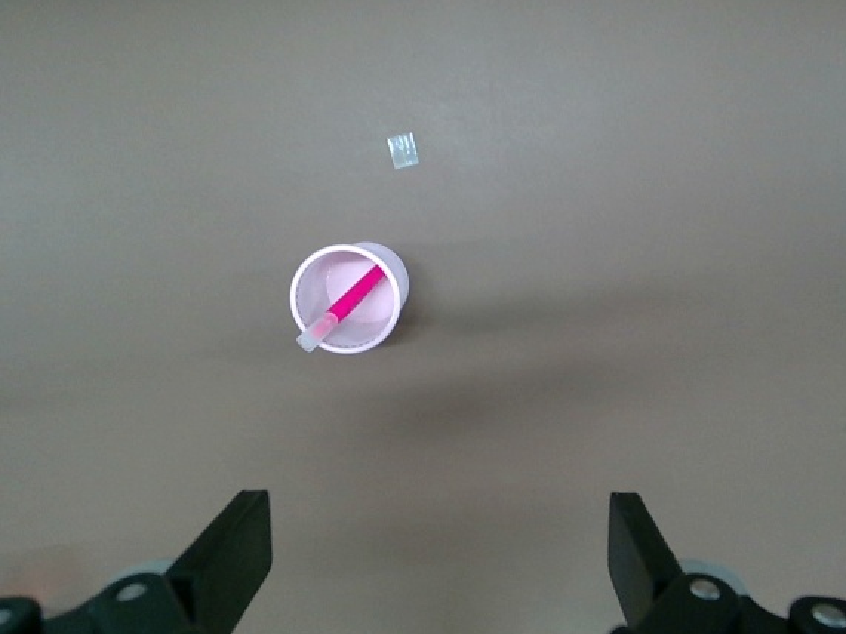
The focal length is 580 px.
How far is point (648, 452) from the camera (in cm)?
59.3
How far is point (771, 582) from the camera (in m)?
0.618
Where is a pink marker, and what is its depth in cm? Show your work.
Location: (350, 299)
Edge pixels: (301, 347), (381, 268)
Size in the image = √((381 − 301)² + (347 − 268)²) = 112 px
Physical size ≈ 10.0 cm
Depth = focal length × physical size ÷ size in the image = 580 × 10.0 ÷ 112 = 51.8 cm
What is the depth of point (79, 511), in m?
0.603
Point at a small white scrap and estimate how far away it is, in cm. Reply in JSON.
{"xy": [403, 148], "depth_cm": 54.2}
